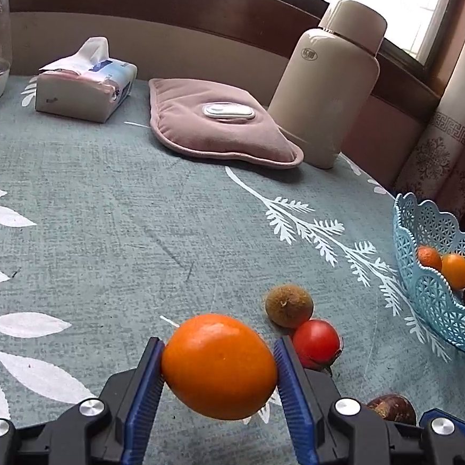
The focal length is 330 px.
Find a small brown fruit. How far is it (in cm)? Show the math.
Pixel: (289, 305)
Endpoints: (268, 318), (307, 293)
Span in the image = √((307 - 268)² + (318 - 293)²) = 46 px
Physical span ≈ 2.7 cm
Distance from the camera = focal length · physical span / span in the image = 330 · 2.7 / 46 = 19.4 cm
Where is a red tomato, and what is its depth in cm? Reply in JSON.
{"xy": [315, 338], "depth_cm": 16.7}
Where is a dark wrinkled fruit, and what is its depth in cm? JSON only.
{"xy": [395, 408], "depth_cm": 13.7}
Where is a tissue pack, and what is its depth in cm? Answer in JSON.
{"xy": [85, 84], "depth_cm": 28.9}
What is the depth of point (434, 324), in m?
0.225
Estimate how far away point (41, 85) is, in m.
0.283
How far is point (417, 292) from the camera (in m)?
0.229
